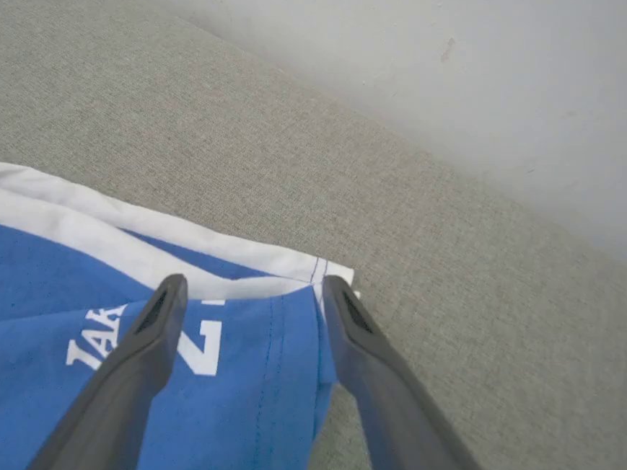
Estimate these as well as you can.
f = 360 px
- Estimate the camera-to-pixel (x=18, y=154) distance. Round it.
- Looking through the camera, pixel (x=18, y=154) is about 18 centimeters away.
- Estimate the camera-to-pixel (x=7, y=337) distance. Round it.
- Looking through the camera, pixel (x=7, y=337) is about 11 centimeters away.
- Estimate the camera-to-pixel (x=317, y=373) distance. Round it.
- Looking through the camera, pixel (x=317, y=373) is about 13 centimeters away.
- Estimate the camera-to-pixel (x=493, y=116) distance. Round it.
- Looking through the camera, pixel (x=493, y=116) is about 33 centimeters away.
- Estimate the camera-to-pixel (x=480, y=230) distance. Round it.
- Looking through the camera, pixel (x=480, y=230) is about 23 centimeters away.
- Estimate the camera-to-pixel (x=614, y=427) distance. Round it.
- Looking through the camera, pixel (x=614, y=427) is about 18 centimeters away.
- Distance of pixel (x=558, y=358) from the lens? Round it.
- Pixel (x=558, y=358) appears at a camera distance of 19 centimeters.
